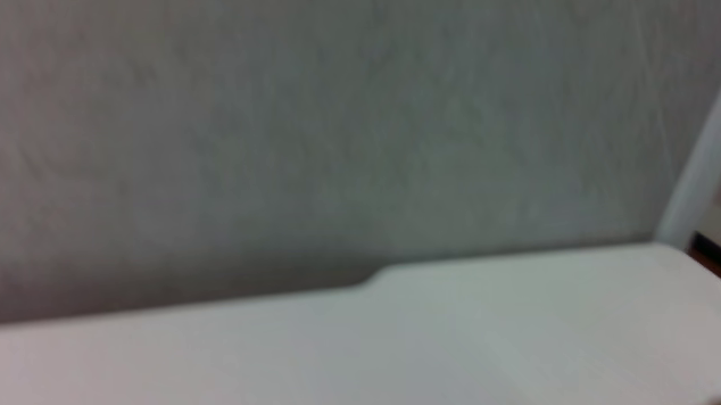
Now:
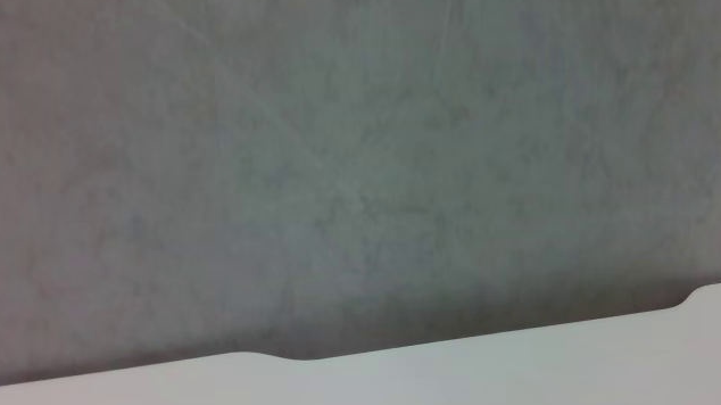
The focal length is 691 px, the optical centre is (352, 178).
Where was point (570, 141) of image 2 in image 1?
[265, 103]
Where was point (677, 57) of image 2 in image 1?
[378, 32]
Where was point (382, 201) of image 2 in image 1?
[42, 145]
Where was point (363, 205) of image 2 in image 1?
[17, 147]
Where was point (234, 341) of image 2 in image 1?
out of view
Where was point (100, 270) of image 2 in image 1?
out of view
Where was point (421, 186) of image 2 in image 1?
[91, 132]
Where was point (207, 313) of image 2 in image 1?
out of view
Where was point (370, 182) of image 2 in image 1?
[25, 123]
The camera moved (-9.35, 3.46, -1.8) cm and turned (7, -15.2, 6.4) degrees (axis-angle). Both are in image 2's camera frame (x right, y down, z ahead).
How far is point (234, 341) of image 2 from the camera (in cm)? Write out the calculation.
In image 1: out of view, so can't triangulate
Depth by eye: about 51.8 cm
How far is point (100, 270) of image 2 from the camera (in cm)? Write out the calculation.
In image 1: out of view, so can't triangulate
Depth by eye: about 46.8 cm
